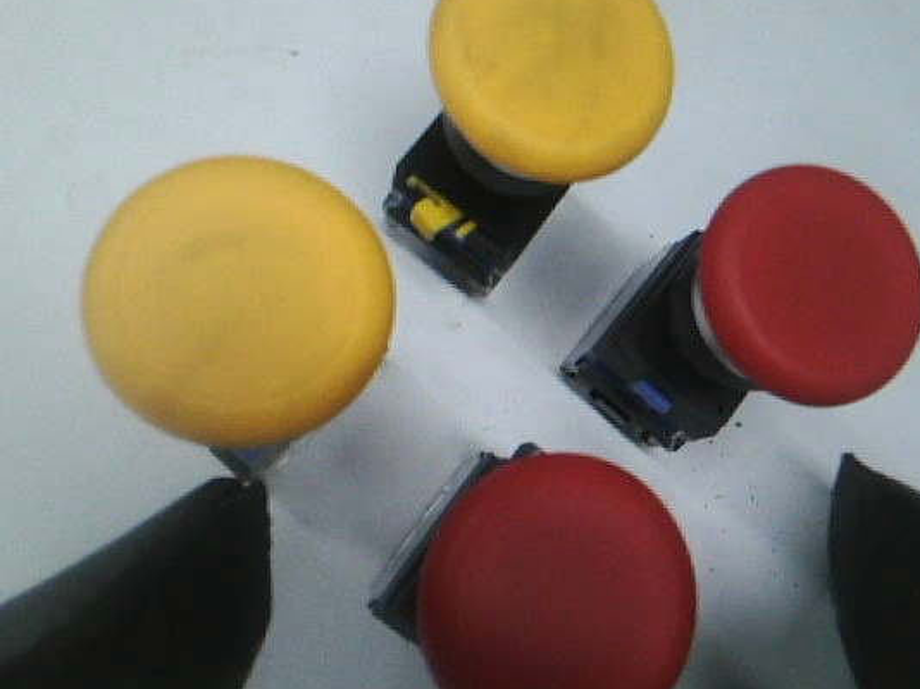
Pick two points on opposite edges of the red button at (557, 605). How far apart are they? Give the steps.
Actual size ≈ 3.8 cm
Edge pixels: (419, 605), (695, 605)
Apparent size = 695 - 419 = 276 px
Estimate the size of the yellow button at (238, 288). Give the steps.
Actual size ≈ 3.8 cm
Edge pixels: (238, 157), (238, 446)
Apparent size = 446 - 157 = 289 px
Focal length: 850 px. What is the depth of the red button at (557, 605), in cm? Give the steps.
Depth = focal length × actual size / apparent size = 850 × 3.8 / 276 = 11.7 cm
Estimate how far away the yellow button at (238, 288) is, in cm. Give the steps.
Depth = focal length × actual size / apparent size = 850 × 3.8 / 289 = 11.2 cm
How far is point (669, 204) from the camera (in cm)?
21.2
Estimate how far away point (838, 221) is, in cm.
13.5
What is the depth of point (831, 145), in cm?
22.7
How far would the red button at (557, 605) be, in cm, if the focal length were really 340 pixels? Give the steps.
Depth = focal length × actual size / apparent size = 340 × 3.8 / 276 = 4.7 cm
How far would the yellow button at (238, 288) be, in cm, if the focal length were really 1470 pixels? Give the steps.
Depth = focal length × actual size / apparent size = 1470 × 3.8 / 289 = 19.3 cm
